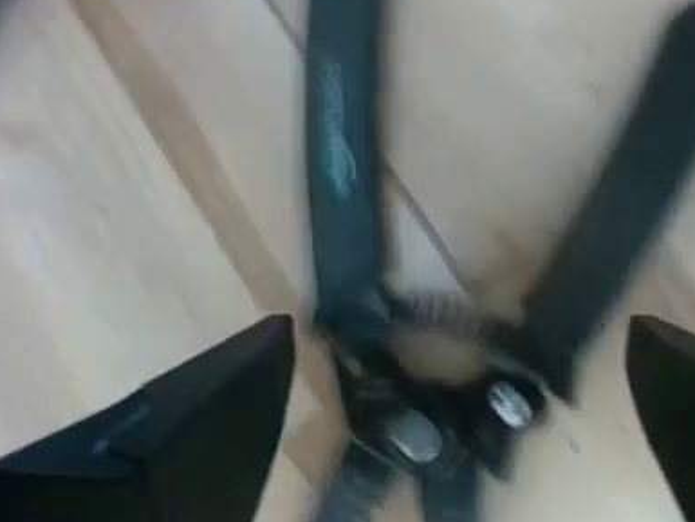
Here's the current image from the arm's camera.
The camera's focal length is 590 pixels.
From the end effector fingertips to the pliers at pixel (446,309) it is 3.0 centimeters.
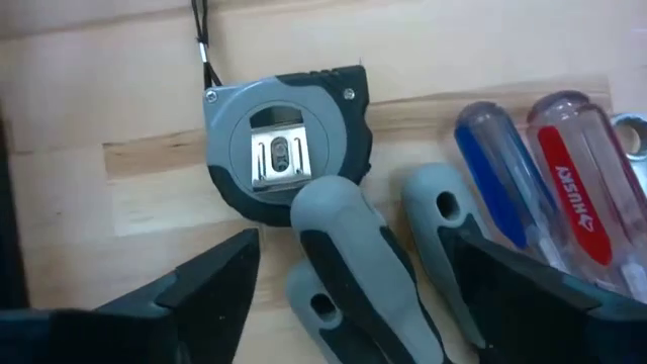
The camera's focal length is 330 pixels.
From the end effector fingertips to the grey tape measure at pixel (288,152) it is 4.0 centimeters.
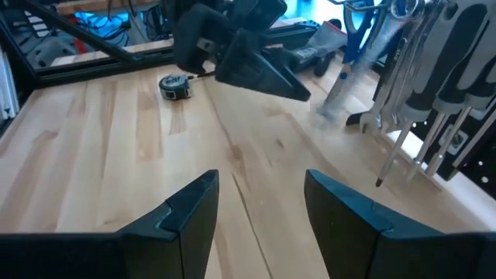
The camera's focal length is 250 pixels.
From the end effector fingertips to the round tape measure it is 41.8 centimeters.
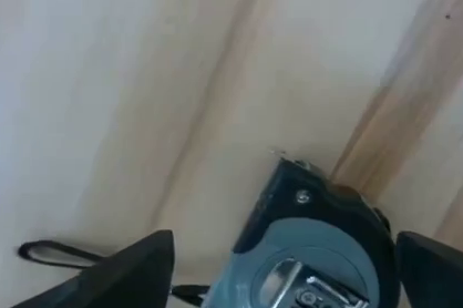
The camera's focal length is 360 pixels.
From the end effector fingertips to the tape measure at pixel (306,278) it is 1.5 centimeters.
